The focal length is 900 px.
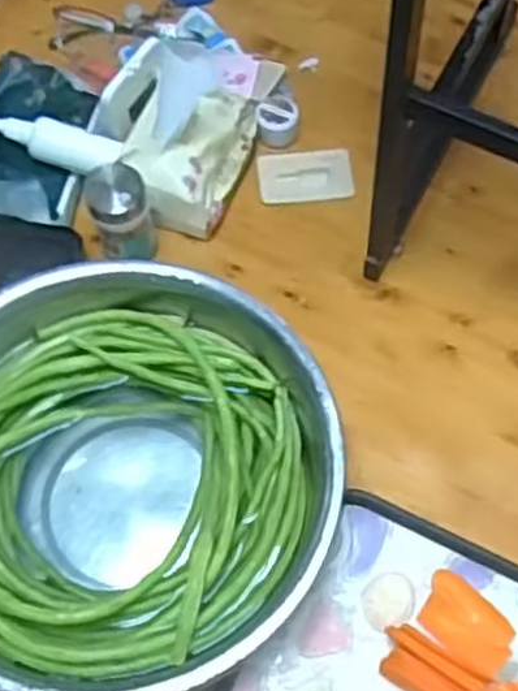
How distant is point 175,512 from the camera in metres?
0.64

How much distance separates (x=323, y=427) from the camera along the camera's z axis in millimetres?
579

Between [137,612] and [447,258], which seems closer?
[137,612]

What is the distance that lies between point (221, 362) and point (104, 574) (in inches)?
6.74

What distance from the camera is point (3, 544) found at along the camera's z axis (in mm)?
589

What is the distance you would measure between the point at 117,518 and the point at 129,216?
0.760 feet

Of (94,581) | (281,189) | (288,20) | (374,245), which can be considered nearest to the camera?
(94,581)

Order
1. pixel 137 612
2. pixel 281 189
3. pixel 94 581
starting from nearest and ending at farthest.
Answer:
pixel 137 612, pixel 94 581, pixel 281 189

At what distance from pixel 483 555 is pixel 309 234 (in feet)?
1.00

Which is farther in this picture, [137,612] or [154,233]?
[154,233]

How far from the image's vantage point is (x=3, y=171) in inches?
29.24

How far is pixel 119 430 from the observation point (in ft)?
2.24

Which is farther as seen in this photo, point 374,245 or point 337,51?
point 337,51

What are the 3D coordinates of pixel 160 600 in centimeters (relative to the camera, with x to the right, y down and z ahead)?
(-6.2, 16.1, 56.1)

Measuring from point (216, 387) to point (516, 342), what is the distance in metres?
0.26

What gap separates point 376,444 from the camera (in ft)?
2.25

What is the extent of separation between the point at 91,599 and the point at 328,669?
16.6cm

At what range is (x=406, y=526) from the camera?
640 mm

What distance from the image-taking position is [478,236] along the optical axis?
2.481 feet

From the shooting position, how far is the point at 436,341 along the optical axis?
71.8cm

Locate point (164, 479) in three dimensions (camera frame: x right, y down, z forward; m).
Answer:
(-0.068, 0.097, 0.650)

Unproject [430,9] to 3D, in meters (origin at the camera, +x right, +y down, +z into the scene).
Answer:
(0.163, -0.317, 0.875)

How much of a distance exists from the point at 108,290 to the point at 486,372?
11.69 inches
